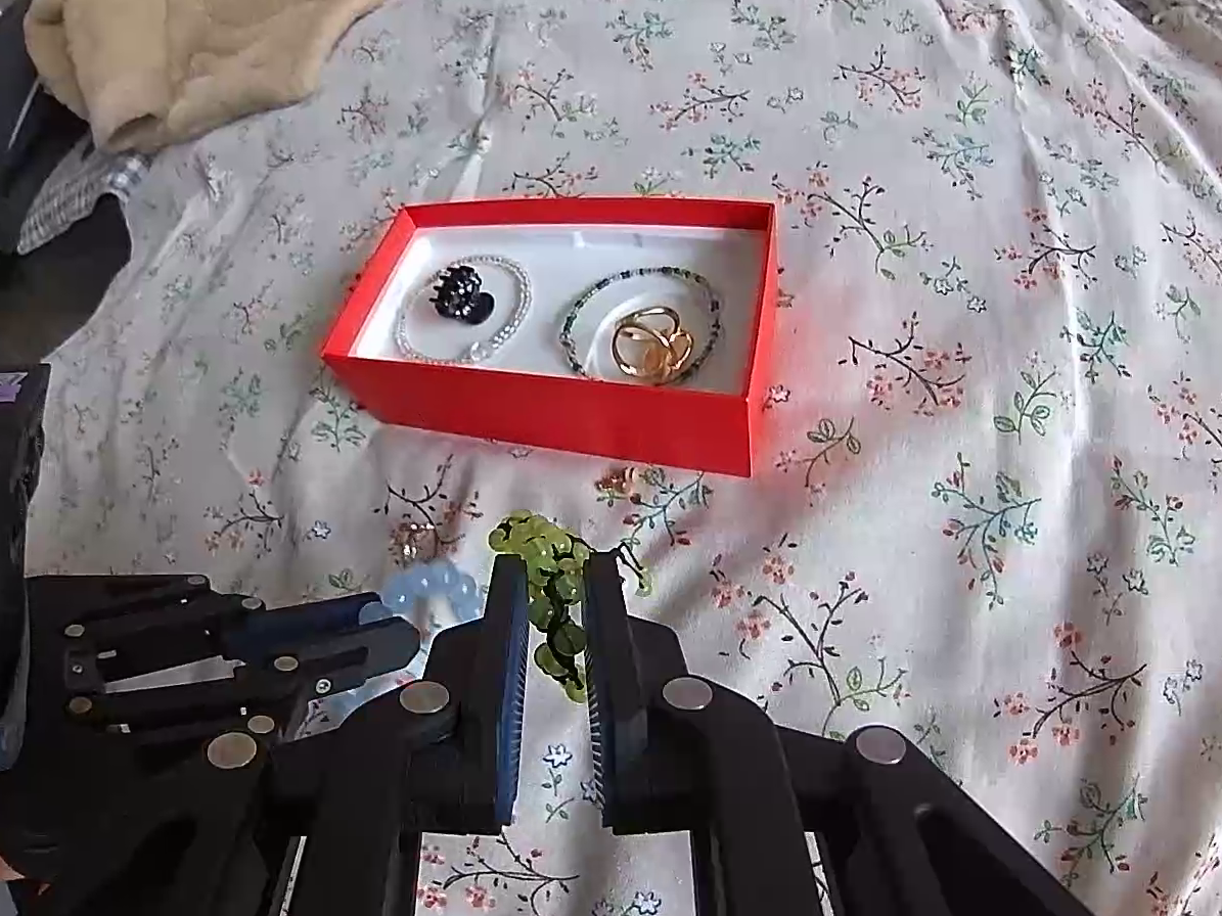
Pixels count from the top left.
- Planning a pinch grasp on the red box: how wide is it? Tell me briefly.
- Around 4.3 inches, I'd say.
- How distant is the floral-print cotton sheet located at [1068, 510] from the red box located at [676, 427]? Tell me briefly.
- Best guess: 6.2 inches.
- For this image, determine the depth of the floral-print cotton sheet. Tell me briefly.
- It's 7.0 inches away.
